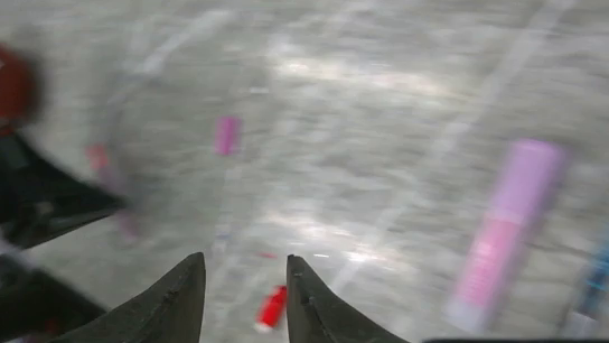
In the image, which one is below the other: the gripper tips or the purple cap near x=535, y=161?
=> The gripper tips.
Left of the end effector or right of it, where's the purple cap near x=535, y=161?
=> Right.
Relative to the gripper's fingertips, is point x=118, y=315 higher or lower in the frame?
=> Lower.
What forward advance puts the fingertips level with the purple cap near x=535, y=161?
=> About 0.090 metres.
